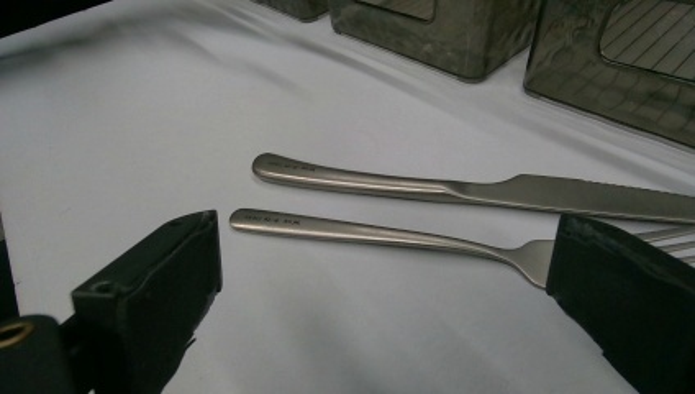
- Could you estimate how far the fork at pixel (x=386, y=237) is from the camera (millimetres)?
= 157
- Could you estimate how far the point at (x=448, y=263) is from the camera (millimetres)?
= 145
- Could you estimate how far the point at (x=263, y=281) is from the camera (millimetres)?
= 155
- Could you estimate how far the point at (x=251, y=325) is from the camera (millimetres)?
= 143
